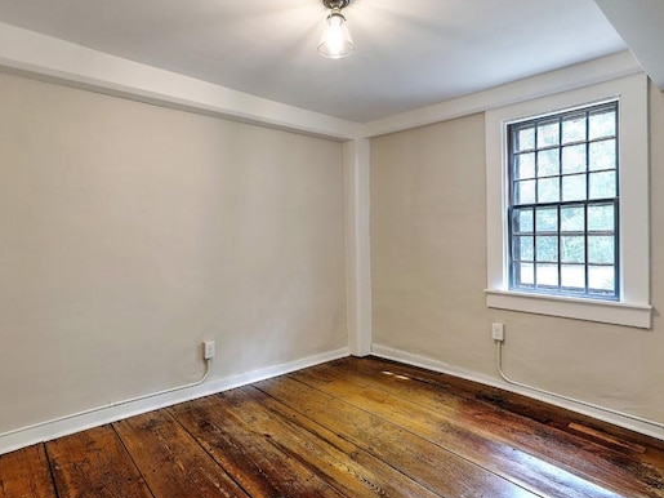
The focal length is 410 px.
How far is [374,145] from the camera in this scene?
4.12 m

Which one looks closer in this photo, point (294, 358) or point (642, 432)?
point (642, 432)

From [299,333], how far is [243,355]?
0.62 metres

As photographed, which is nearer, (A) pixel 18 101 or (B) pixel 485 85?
(A) pixel 18 101

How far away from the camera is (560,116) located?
300cm

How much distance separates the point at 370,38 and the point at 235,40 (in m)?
0.77

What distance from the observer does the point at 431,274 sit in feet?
12.3

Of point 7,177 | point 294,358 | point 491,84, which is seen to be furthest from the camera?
point 294,358

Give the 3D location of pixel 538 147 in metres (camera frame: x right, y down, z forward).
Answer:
(1.53, -0.76, 3.13)

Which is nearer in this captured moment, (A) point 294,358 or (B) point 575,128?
(B) point 575,128

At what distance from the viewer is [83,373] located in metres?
2.51

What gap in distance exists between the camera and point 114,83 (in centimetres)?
244

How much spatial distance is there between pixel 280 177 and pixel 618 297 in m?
2.63

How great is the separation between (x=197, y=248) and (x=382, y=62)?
1.85m

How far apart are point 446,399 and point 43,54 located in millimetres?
3409

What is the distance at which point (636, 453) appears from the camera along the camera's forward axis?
2.37 m

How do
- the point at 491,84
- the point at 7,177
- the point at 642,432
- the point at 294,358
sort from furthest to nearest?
the point at 294,358 > the point at 491,84 > the point at 642,432 > the point at 7,177

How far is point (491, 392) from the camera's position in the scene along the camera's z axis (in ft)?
10.5

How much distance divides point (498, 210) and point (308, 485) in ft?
7.84

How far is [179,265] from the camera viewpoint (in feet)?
9.65

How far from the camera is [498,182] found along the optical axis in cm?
325

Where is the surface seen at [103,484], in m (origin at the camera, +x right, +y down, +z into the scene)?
(-1.13, 1.17, 1.96)

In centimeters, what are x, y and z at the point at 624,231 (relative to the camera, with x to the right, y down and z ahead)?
(183, -11, 267)
